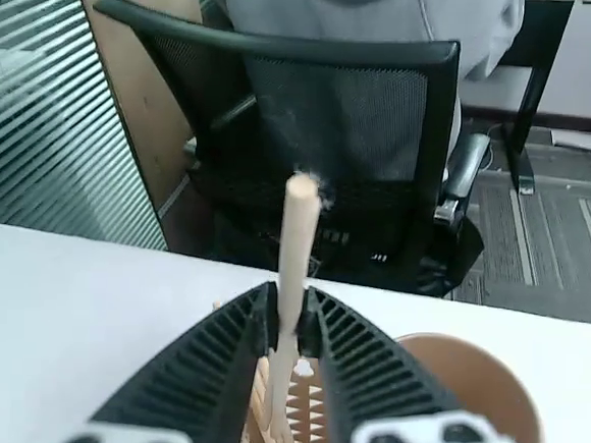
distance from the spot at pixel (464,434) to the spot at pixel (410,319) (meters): 0.37
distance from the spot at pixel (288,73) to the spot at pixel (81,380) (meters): 0.41
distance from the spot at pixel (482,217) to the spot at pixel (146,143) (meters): 1.14
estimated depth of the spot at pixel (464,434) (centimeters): 8
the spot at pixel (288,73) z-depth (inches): 23
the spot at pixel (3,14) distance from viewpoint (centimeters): 76
